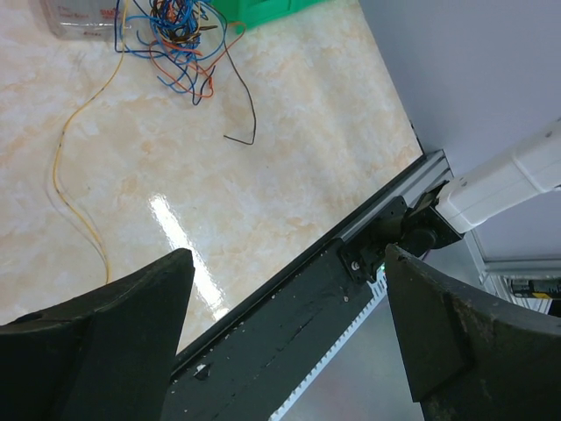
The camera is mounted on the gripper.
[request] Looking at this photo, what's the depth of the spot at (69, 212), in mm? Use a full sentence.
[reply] Relative to the camera, the spot at (69, 212) sits at a depth of 319 mm.
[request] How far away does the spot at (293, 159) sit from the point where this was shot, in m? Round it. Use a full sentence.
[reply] The depth of the spot at (293, 159) is 0.50 m.
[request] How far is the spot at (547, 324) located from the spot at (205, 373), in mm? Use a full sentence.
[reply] As the crow flies, the spot at (547, 324) to the spot at (205, 373) is 368 mm.
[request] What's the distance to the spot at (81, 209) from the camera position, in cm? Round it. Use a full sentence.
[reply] In this image, the depth of the spot at (81, 209) is roughly 33 cm.
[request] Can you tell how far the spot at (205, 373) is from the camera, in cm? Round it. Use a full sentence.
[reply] The range from the camera to the spot at (205, 373) is 37 cm.
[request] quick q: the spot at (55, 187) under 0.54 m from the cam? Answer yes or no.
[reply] Yes.
